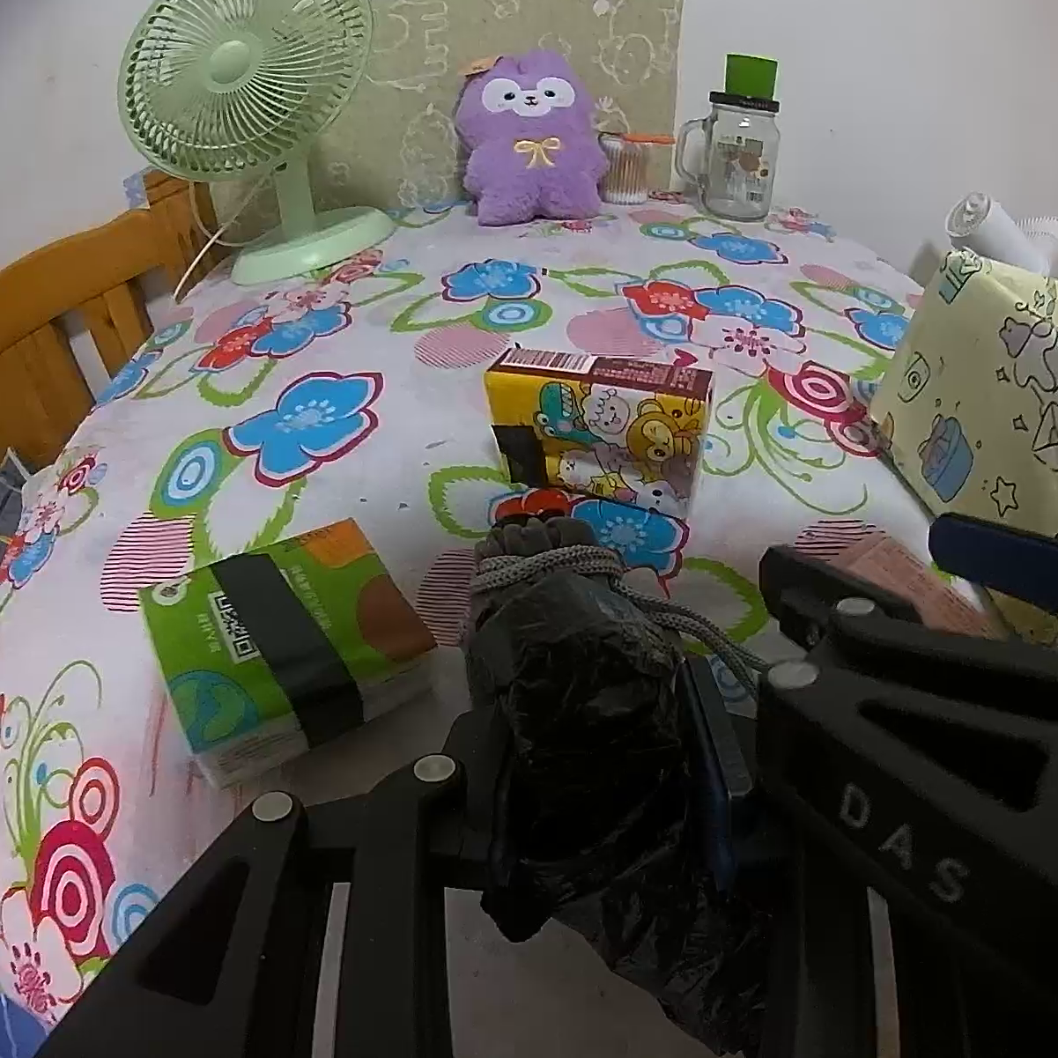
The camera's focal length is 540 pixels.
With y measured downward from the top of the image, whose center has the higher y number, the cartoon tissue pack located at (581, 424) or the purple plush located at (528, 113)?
the cartoon tissue pack
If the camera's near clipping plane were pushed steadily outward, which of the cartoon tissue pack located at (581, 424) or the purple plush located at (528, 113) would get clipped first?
the cartoon tissue pack
